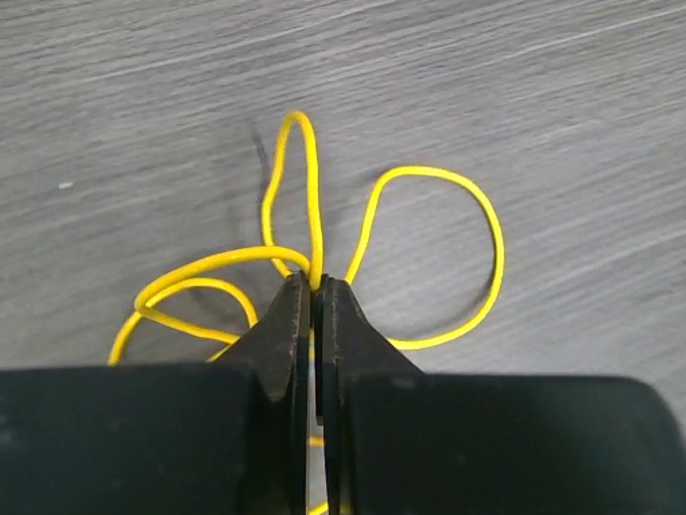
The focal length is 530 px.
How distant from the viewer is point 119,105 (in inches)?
6.84

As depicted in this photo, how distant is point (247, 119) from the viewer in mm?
183

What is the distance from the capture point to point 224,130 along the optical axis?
0.181m

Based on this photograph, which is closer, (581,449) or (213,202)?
(581,449)

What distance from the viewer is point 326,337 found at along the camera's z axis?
0.331 ft

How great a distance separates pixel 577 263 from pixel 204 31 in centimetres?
16.6

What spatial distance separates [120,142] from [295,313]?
0.335ft

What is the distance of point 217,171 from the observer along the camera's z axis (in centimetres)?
18.0

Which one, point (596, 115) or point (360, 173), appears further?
point (596, 115)

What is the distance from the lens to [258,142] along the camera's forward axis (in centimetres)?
18.4

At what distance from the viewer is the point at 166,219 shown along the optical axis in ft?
0.578

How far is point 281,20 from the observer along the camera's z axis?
0.186 m

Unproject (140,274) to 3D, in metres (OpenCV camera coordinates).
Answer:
(-0.067, 0.005, 0.174)

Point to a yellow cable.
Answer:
(309, 198)

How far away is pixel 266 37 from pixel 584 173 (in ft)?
0.443

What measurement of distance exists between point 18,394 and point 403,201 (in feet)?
0.556

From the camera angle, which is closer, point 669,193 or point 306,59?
point 306,59

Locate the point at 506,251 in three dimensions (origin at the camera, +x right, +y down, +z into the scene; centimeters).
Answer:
(6.2, -0.3, 20.3)
